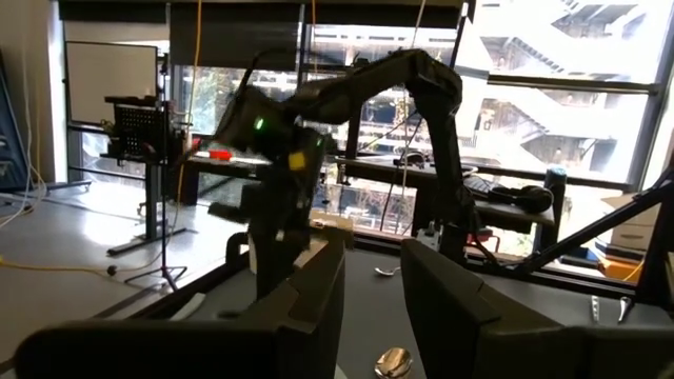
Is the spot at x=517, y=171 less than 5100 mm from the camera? yes
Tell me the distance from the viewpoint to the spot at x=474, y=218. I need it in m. Estimated at 0.692 m.
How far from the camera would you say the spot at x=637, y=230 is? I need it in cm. Roughly 265.0 cm from the viewpoint.
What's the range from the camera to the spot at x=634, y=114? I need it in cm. 288.7 cm.
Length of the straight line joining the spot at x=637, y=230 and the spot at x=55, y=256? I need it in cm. About 439.6 cm.
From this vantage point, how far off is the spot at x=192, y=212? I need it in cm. That's 365.4 cm.
